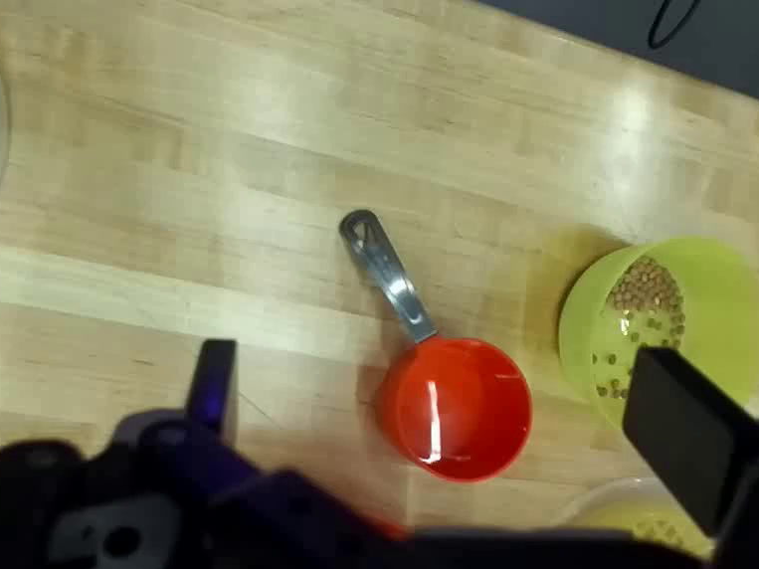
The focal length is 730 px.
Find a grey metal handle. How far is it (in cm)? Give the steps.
Location: (363, 233)
Endpoints: (351, 212), (421, 340)
Size in pixels = sqrt((421 - 351)^2 + (340 - 212)^2) = 146 px
Real size: about 7.7 cm
Distance = focal length * real size / size in pixels = 730 * 7.7 / 146 = 38.5 cm
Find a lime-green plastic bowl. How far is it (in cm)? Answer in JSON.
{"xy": [721, 287], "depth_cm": 42.4}
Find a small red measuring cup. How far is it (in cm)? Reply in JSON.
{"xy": [456, 402], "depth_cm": 40.8}
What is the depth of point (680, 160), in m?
0.439
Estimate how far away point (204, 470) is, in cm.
10.5
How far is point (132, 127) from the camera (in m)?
0.351
